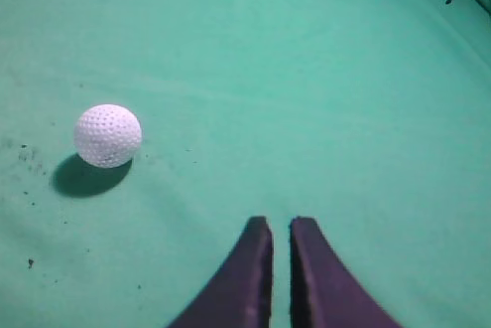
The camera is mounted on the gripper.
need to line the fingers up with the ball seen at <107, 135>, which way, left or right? left
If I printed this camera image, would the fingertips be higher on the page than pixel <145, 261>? yes
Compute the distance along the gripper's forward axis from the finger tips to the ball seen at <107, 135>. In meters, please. 0.157 m
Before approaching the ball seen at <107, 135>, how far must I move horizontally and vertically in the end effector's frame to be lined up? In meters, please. 0.096 m to the left and 0.058 m down
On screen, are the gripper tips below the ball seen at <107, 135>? yes
